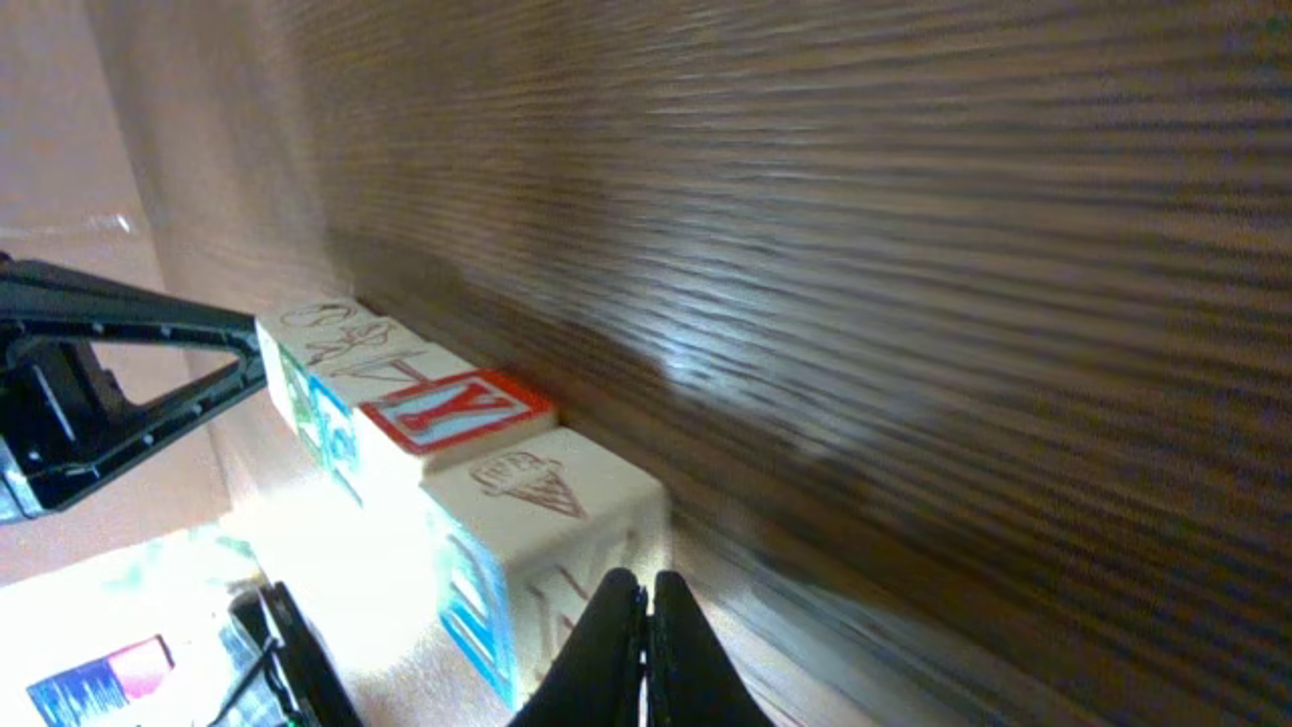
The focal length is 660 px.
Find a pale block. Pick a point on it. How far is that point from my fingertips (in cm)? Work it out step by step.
Where the fingertips would meet: at (638, 602), depth ≈ 9.5 cm
Pale block: at (550, 513), depth ≈ 9.8 cm
Forward = object depth - fingertip depth = 9.8 - 9.5 = 0.3 cm
Right of the fingertips ≈ -1.3 cm
Down from the fingertips ≈ -1.2 cm
Straight-line distance = √(forward² + right² + down²) = √(0.3² + (-1.3)² + (-1.2)²) = 1.8 cm
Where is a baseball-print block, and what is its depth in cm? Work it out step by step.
Pixel: (465, 414)
Edges: (360, 454), (533, 392)
Size in the image = √((533 - 360)² + (454 - 392)²) = 184 px
Actual size ≈ 3.4 cm
Depth = focal length × actual size / size in the image = 660 × 3.4 / 184 = 12.2 cm
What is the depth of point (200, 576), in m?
2.103
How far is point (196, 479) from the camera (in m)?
0.826
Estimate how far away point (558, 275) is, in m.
0.115
